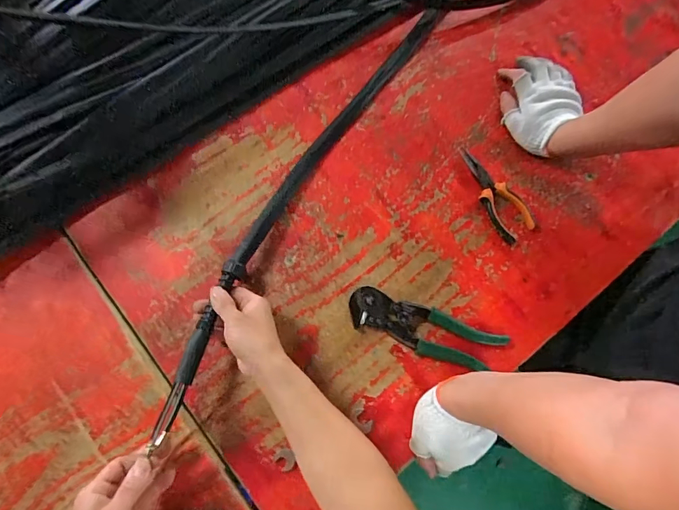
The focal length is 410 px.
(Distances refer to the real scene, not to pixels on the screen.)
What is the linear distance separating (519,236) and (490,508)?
1.14m

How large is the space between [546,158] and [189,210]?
21.44 inches

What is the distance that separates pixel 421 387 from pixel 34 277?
0.56 meters

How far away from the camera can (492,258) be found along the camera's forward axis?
23.87 inches

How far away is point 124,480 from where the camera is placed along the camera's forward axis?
446 millimetres

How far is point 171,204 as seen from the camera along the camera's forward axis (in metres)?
0.60

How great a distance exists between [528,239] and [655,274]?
17.8cm

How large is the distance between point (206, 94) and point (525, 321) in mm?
568

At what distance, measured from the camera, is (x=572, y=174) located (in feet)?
2.07

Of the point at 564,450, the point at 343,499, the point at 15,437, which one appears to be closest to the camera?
the point at 564,450

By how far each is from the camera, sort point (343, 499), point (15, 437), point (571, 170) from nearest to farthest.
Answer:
point (343, 499) < point (15, 437) < point (571, 170)

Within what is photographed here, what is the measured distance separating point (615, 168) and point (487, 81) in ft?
0.78

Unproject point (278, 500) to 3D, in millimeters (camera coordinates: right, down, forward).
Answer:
(-80, 321, 536)

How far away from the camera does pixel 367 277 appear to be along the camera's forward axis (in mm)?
594

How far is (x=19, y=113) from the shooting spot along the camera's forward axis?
552 millimetres

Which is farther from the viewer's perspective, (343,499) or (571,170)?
(571,170)

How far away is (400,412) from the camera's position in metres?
0.56

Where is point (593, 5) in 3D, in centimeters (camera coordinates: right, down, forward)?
(42.5, -41.7, 68.5)

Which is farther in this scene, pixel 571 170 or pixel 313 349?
pixel 571 170

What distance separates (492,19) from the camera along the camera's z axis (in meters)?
0.68

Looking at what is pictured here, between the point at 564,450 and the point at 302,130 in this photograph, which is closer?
the point at 564,450

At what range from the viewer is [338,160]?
0.62m

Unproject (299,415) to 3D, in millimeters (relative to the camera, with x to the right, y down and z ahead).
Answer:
(-46, 185, 475)
